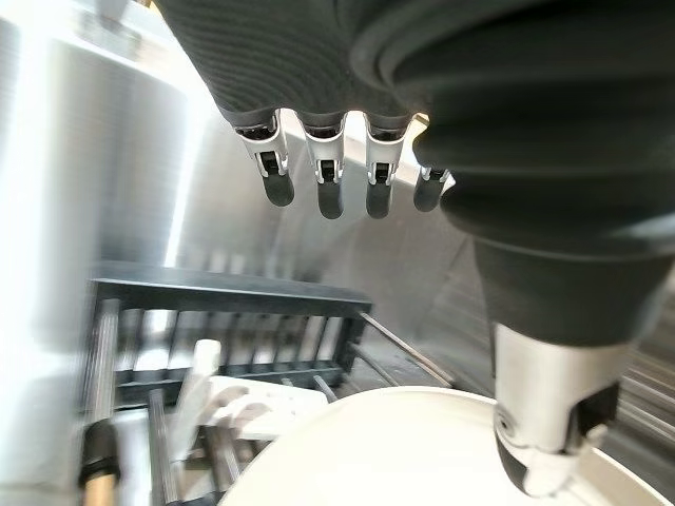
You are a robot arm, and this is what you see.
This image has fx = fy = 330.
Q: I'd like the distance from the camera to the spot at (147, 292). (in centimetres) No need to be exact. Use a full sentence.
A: From the viewpoint of this photo, the spot at (147, 292) is 27 centimetres away.
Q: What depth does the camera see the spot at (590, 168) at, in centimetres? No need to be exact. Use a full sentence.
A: In camera coordinates, the spot at (590, 168) has a depth of 5 centimetres.
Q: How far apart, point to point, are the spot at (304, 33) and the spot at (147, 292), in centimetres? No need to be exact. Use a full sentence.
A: The distance of the spot at (304, 33) from the spot at (147, 292) is about 27 centimetres.
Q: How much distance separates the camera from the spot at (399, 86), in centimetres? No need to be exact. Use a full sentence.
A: From where the picture was taken, the spot at (399, 86) is about 6 centimetres away.
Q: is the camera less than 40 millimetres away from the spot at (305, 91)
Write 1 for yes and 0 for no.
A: 0
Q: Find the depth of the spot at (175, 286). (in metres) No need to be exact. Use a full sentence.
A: Along the camera's viewing axis, the spot at (175, 286) is 0.28 metres out.
